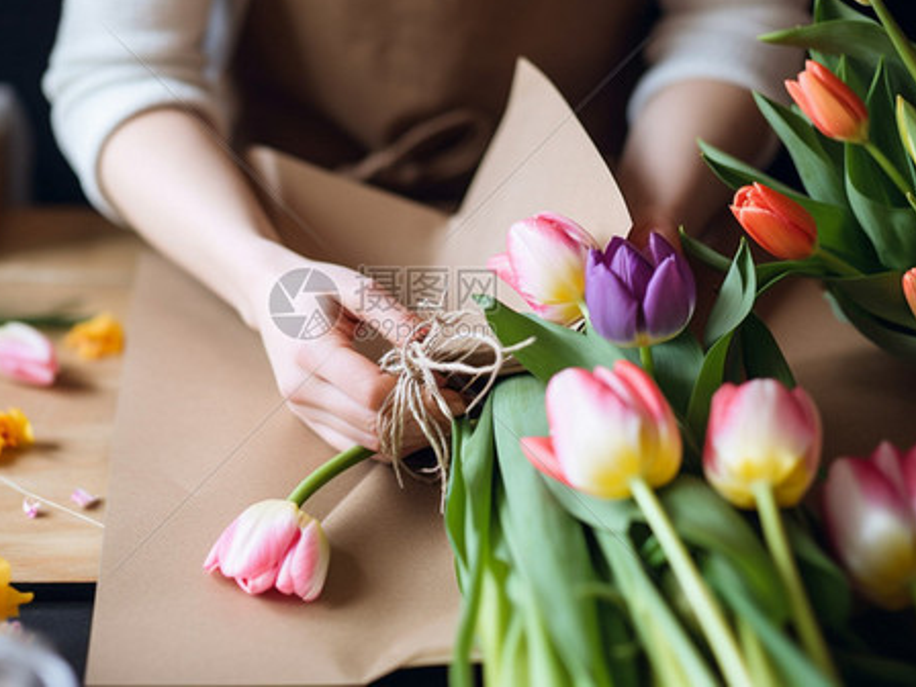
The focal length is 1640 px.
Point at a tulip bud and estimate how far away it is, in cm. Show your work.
Pixel: (606, 432)
Edge pixels: (524, 438), (679, 440)
Size in the image = √((679 − 524)² + (440 − 438)²) = 155 px
Real size ≈ 5.9 cm
Distance = focal length × real size / size in the image = 1640 × 5.9 / 155 = 62.4 cm
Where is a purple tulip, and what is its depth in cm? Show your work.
Pixel: (638, 291)
Edge pixels: (587, 277), (692, 309)
Size in the image = √((692 − 587)² + (309 − 277)²) = 110 px
Real size ≈ 4.5 cm
Distance = focal length × real size / size in the image = 1640 × 4.5 / 110 = 67.1 cm
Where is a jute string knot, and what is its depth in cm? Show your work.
Pixel: (428, 381)
Edge pixels: (395, 475), (473, 313)
Size in the image = √((473 − 395)² + (475 − 313)²) = 180 px
Real size ≈ 8.0 cm
Distance = focal length × real size / size in the image = 1640 × 8.0 / 180 = 72.9 cm
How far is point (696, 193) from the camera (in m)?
0.902
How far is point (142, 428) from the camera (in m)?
0.828
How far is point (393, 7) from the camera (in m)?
0.981
